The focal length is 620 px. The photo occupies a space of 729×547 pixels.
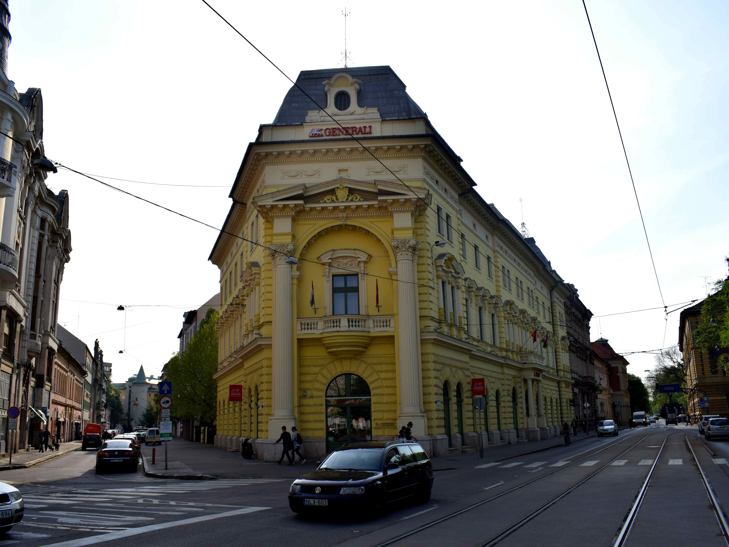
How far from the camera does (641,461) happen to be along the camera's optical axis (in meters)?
25.0

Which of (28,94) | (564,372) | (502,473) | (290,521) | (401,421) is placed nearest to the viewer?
(290,521)

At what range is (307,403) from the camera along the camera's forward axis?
2893 centimetres

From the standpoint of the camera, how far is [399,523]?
11.4m

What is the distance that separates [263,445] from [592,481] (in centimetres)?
1556

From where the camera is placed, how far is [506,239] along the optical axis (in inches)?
1919

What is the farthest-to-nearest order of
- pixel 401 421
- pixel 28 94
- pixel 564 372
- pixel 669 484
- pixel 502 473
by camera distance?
pixel 564 372, pixel 28 94, pixel 401 421, pixel 502 473, pixel 669 484

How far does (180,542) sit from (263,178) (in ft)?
78.0

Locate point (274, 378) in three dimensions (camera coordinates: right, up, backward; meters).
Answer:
(-4.17, -4.84, -28.63)

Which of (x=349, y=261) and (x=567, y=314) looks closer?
(x=349, y=261)

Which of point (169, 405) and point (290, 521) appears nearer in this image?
point (290, 521)

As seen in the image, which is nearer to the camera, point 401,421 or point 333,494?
point 333,494

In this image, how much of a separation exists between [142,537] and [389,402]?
19.4m

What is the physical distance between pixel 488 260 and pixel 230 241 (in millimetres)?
19120

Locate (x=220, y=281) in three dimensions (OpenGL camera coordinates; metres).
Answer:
(-12.74, -0.69, -54.71)

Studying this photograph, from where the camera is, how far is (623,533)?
9.88 metres

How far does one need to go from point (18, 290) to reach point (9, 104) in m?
12.8

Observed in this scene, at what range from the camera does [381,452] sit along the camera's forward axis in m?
13.4

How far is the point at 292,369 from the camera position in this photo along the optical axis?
1128 inches

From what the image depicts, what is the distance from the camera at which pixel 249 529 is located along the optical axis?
10.7 metres

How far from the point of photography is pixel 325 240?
1201 inches

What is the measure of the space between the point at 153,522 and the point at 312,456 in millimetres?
16912

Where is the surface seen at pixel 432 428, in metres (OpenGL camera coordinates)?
(3.14, -7.17, -28.88)
